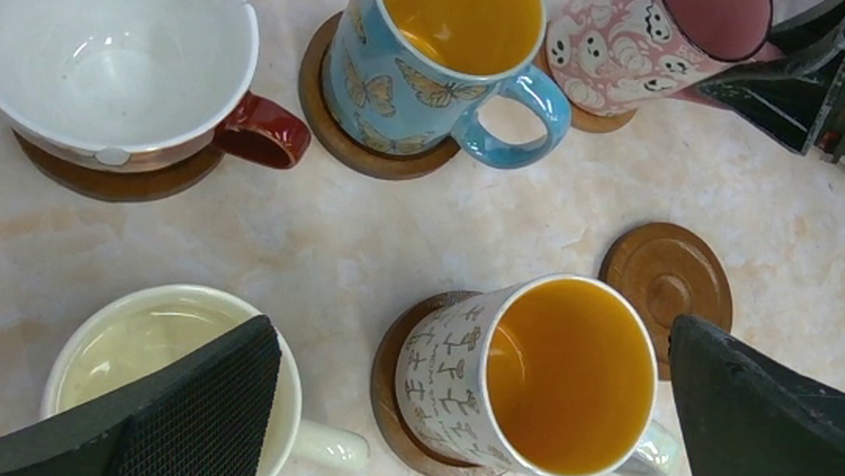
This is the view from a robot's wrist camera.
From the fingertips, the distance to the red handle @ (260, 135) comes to 19 centimeters.
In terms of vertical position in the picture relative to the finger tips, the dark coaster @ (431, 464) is further down.
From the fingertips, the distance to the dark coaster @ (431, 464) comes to 25 centimeters.
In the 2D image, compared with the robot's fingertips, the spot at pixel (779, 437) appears lower.
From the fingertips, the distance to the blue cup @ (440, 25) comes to 26 centimeters.
